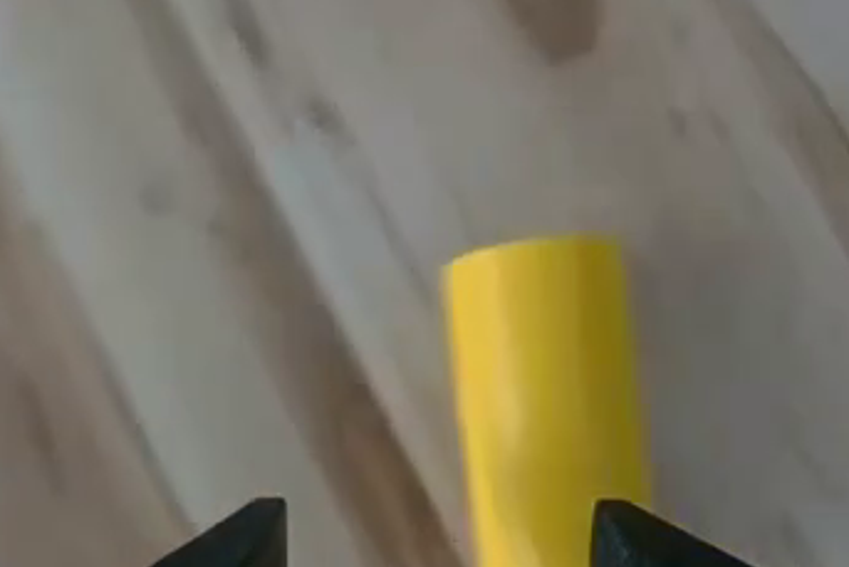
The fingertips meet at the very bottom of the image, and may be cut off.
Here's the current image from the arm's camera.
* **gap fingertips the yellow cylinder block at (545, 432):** 24 mm
